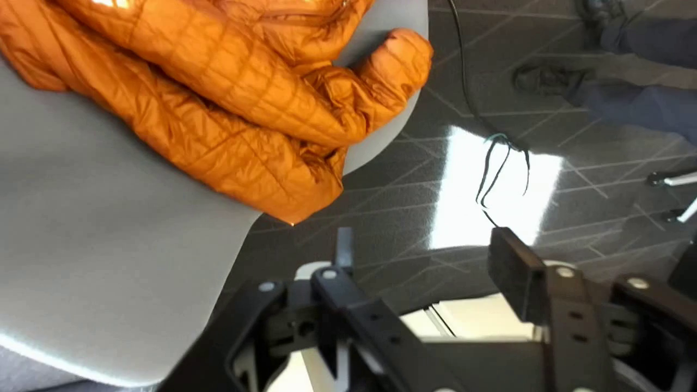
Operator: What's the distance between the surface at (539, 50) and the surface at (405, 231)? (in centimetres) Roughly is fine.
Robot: around 81 cm
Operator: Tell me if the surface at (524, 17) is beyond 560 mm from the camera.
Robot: yes
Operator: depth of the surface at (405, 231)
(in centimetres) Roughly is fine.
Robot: around 160 cm
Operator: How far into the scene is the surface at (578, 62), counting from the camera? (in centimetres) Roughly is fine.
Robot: around 149 cm
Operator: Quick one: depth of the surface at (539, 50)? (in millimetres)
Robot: around 1412 mm
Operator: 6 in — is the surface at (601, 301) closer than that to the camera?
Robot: yes
